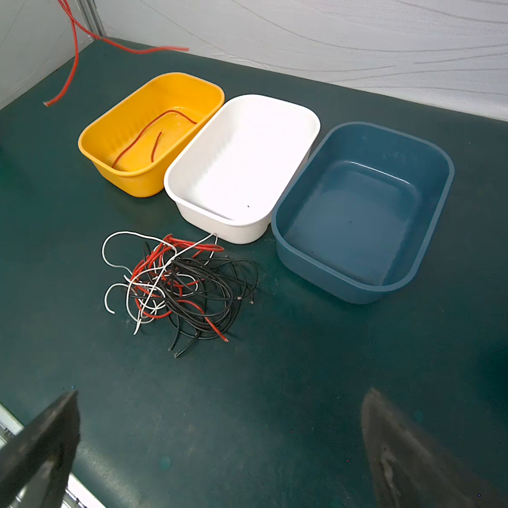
How far is the glossy white bin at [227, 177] displaced sideways from the gripper fingers in m? Number only. Positive means right.
0.016

How far does the hand need to go straight ahead to be even with the glossy white bin in m? Number only.
0.412

